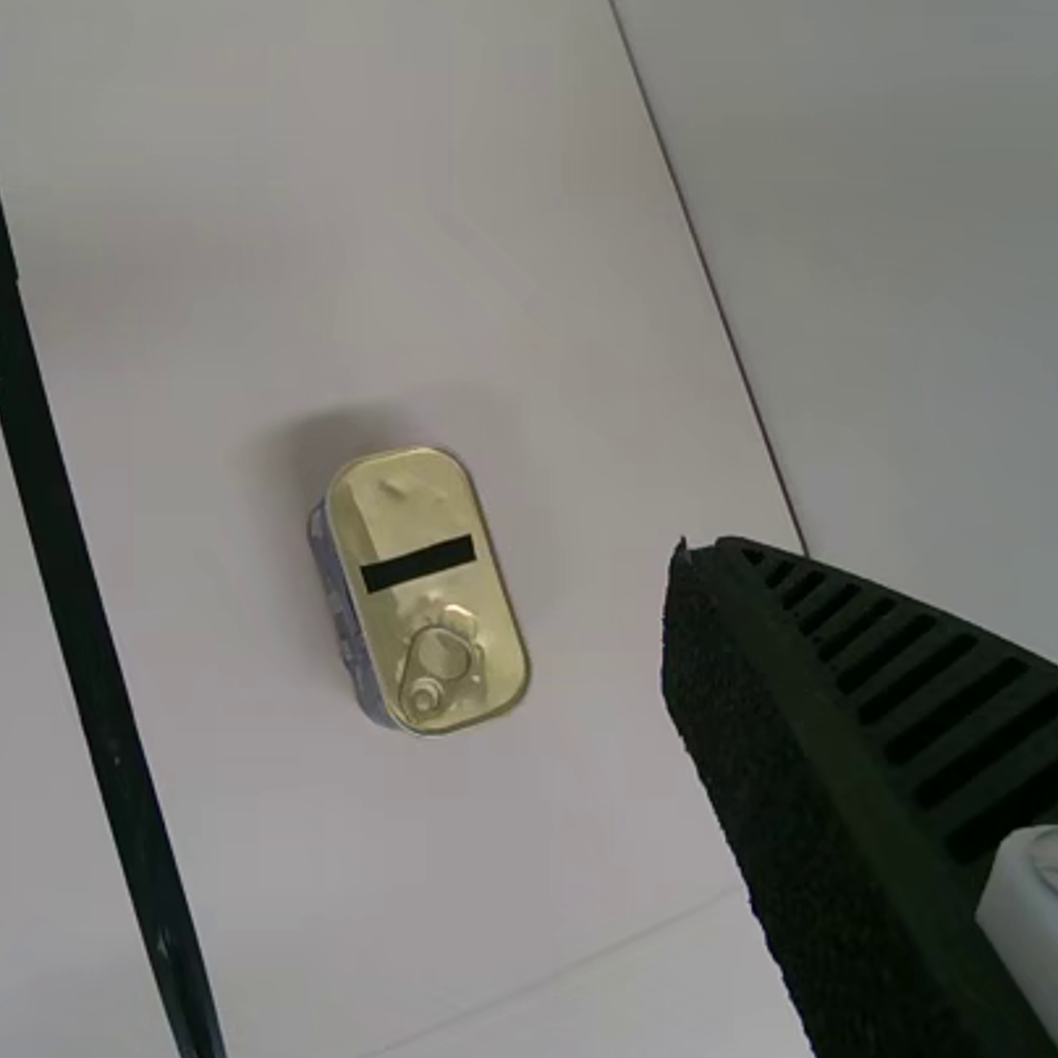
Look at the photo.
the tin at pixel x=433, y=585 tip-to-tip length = 10.1 centimetres
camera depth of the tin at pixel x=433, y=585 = 36.5 centimetres
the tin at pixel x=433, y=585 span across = 6.1 centimetres
